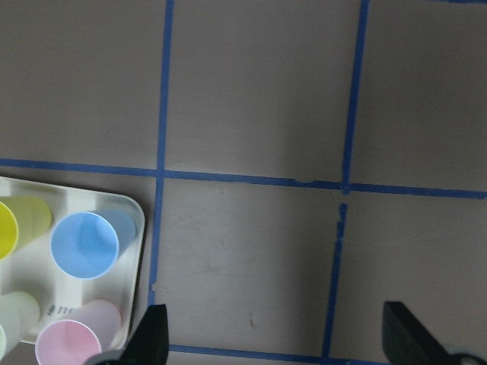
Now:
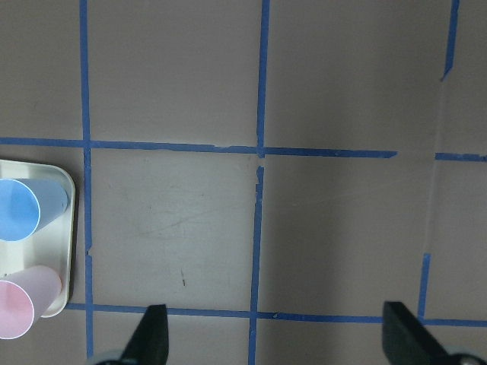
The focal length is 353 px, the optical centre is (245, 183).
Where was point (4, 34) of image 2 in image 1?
[79, 54]
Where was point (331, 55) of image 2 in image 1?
[425, 90]
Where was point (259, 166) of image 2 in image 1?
[342, 203]
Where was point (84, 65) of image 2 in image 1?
[162, 90]
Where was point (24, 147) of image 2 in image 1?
[92, 174]
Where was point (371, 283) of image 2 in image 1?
[454, 332]
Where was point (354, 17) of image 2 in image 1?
[452, 51]
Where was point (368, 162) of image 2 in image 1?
[459, 203]
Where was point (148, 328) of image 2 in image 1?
on the gripper
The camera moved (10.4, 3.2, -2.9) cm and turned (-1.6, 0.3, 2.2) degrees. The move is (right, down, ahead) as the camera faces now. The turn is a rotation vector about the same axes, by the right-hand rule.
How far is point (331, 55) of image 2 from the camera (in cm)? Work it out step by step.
Same point in image 1: (425, 90)
Lens distortion: small
Corrected for the turn = (425, 90) rotated by (1.6, -0.3, -2.2) degrees = (420, 73)
Disparity in x = 420 − 331 = 89 px
Pixels from centre = 420 − 245 = 175 px
Depth = (focal length × move right − pixels from centre × move ahead) / disparity = (353 × 10.4 − 175 × (-2.9)) / 89 = (3671.2 − (-507.5)) / 89 = 4178.7 / 89 = 47.0 cm
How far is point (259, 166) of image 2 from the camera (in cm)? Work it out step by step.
Same point in image 1: (342, 203)
Lens distortion: small
Corrected for the turn = (342, 203) rotated by (1.6, -0.3, -2.2) degrees = (340, 189)
Disparity in x = 340 − 259 = 81 px
Pixels from centre = 340 − 245 = 95 px
Depth = (focal length × move right − pixels from centre × move ahead) / disparity = (353 × 10.4 − 95 × (-2.9)) / 81 = (3671.2 − (-275.5)) / 81 = 3946.7 / 81 = 48.7 cm
